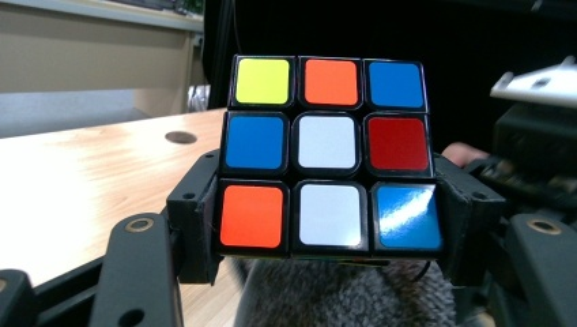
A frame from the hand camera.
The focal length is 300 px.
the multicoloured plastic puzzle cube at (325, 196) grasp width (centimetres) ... 6.2
